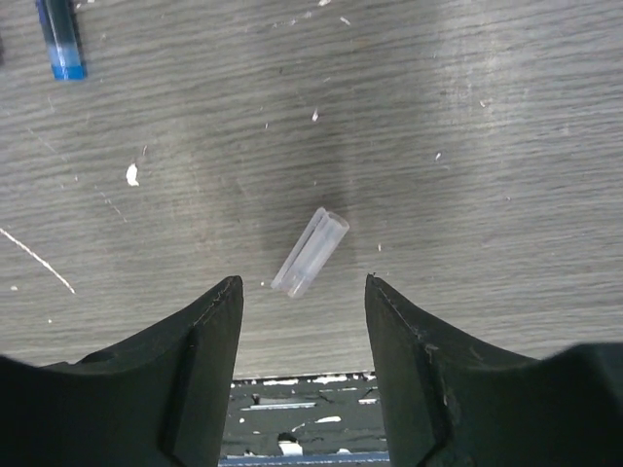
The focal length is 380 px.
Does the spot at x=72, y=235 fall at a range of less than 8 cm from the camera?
no
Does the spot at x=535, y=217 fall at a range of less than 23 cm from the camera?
yes
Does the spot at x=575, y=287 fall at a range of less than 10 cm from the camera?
no
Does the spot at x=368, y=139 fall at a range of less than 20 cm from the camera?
yes
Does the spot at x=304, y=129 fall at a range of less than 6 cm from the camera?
no
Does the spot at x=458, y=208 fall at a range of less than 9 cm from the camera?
no
